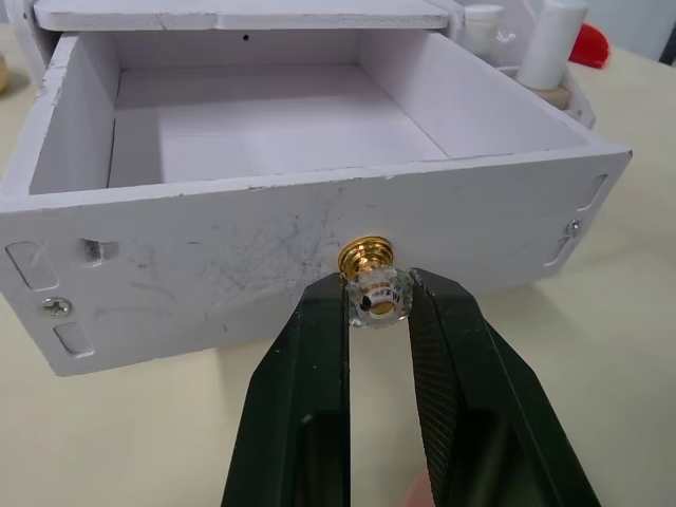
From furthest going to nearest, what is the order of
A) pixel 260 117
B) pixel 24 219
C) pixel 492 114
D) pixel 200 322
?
pixel 260 117
pixel 492 114
pixel 200 322
pixel 24 219

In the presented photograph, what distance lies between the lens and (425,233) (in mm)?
101

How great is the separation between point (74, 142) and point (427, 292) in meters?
0.102

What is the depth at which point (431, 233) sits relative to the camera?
0.101 metres

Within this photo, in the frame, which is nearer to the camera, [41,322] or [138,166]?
[41,322]

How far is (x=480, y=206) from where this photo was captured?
3.95 inches

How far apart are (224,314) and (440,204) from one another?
0.188 feet

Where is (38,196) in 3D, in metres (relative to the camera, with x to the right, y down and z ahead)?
(-0.053, -0.010, 0.073)

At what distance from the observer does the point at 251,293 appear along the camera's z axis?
98mm

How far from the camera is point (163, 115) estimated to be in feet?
0.623

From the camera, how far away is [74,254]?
7.9cm

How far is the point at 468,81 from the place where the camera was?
0.526ft

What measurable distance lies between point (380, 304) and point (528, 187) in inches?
1.89

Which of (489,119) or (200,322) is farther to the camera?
(489,119)

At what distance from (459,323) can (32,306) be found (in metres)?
0.083

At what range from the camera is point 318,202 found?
8.6cm

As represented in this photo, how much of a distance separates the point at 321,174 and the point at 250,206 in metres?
0.016

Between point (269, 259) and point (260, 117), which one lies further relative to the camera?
point (260, 117)

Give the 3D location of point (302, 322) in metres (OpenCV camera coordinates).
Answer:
(-0.006, 0.013, 0.075)

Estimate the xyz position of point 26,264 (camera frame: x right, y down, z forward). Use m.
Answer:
(-0.058, 0.002, 0.077)

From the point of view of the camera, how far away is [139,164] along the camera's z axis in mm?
161

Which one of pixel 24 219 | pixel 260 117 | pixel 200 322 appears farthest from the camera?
pixel 260 117

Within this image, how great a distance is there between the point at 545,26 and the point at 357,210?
0.719 feet
